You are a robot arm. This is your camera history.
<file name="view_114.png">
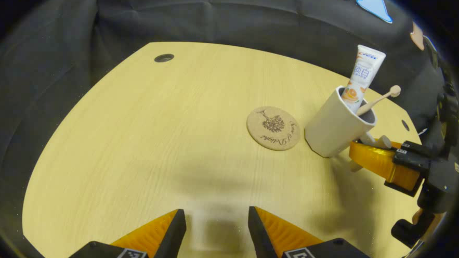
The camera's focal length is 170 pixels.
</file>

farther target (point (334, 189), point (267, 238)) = point (334, 189)
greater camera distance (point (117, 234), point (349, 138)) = point (349, 138)
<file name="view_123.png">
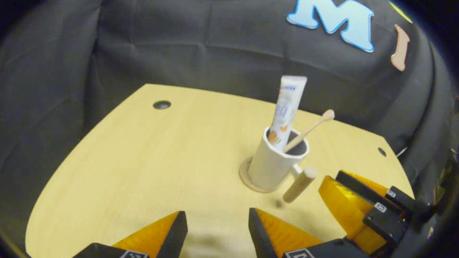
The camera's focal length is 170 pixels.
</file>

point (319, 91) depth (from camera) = 56.6 centimetres
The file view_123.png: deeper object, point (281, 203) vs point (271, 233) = point (281, 203)
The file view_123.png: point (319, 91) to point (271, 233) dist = 62.9 centimetres
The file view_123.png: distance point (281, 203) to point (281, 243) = 23.6 centimetres
